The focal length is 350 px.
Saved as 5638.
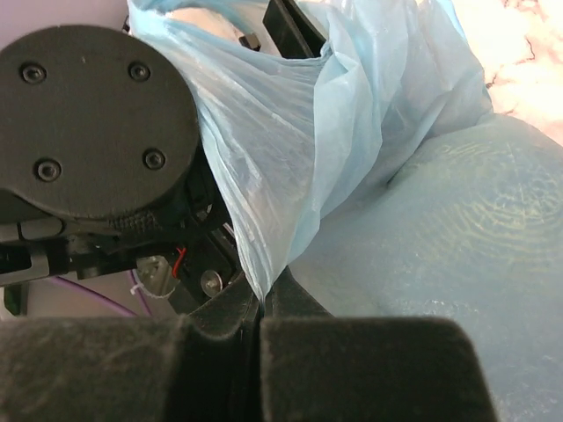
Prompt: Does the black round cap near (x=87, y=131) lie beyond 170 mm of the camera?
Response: no

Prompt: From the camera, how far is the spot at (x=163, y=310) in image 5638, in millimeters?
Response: 434

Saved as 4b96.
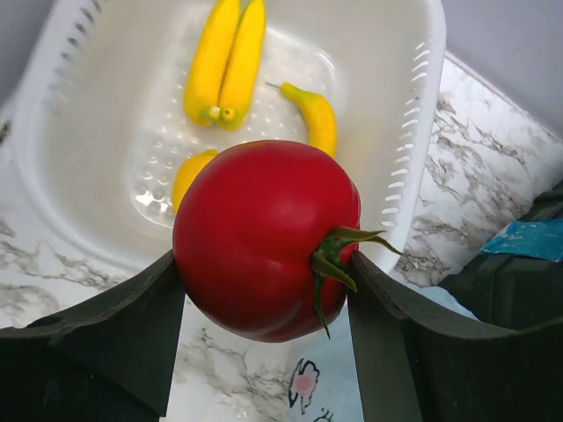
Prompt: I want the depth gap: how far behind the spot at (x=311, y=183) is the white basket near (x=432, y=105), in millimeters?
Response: 186

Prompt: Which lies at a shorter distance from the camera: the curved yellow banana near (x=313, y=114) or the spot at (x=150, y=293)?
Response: spot at (x=150, y=293)

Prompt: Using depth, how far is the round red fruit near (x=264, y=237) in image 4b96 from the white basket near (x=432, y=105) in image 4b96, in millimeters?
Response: 259

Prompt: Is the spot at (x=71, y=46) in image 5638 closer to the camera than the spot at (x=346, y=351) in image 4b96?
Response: yes

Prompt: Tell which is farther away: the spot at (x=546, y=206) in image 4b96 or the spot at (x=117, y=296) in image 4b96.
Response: spot at (x=546, y=206) in image 4b96

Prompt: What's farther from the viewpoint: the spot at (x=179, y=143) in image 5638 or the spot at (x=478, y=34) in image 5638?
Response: spot at (x=478, y=34) in image 5638

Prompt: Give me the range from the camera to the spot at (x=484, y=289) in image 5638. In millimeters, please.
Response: 243

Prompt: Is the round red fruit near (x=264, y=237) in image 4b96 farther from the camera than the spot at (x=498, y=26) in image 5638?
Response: no

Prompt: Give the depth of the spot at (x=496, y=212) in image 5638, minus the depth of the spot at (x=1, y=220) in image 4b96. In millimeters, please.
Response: -81

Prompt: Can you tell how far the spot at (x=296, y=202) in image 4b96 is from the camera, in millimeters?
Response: 112

